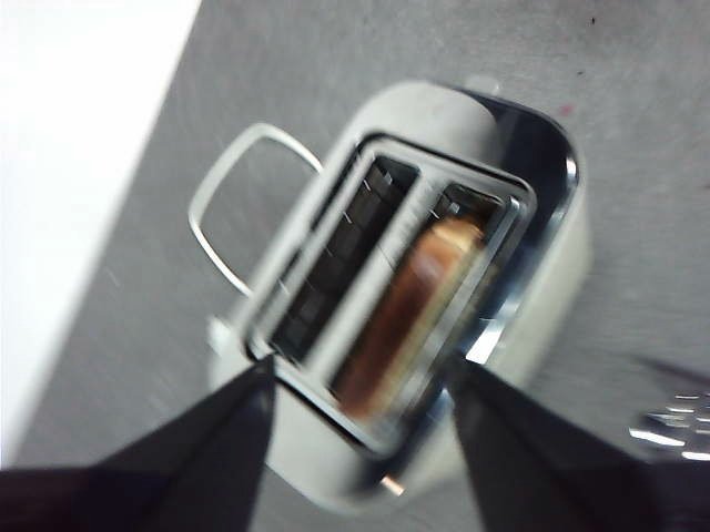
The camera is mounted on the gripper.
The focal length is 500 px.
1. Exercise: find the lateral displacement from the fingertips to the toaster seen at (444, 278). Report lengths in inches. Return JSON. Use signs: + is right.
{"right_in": 1.6}
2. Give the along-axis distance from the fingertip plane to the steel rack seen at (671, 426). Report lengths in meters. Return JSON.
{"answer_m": 0.195}
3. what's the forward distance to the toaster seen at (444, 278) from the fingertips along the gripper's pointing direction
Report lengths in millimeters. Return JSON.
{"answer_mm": 133}
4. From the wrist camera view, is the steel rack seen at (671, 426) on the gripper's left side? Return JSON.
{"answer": false}
